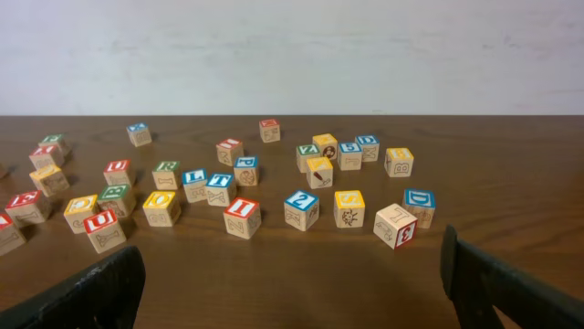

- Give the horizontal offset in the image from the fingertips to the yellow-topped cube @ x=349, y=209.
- 6.4 cm to the right, more or less.
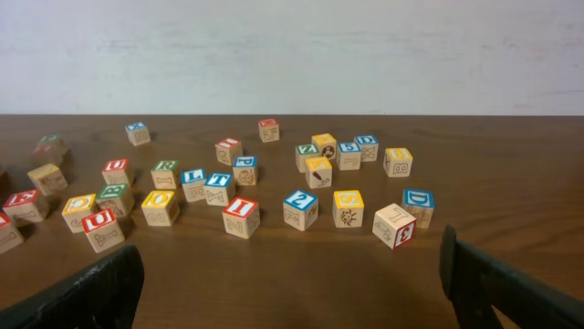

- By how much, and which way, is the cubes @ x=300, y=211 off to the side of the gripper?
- It's 1.1 cm to the right.
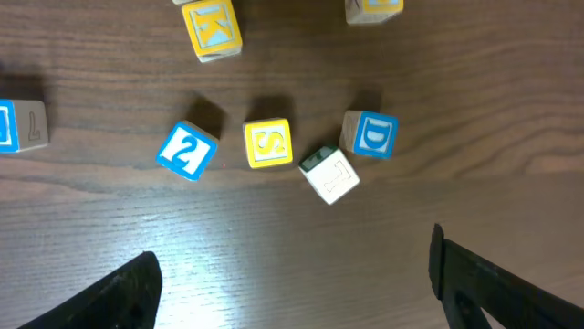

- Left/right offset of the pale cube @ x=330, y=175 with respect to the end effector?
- My estimate is 2.9 cm to the right.
